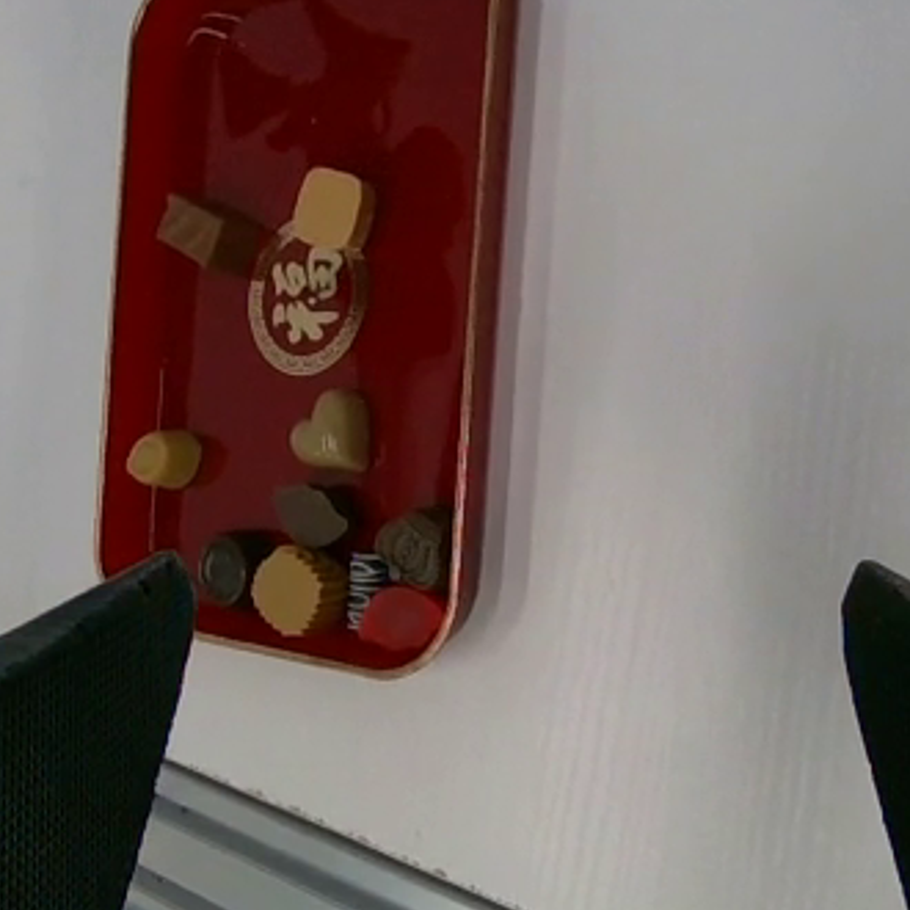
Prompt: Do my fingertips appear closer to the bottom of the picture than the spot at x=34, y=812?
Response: No.

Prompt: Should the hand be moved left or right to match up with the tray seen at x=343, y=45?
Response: I'd say left.

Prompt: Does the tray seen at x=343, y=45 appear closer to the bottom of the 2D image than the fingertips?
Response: No.

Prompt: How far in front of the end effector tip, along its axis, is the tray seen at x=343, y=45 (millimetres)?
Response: It's 261 millimetres.

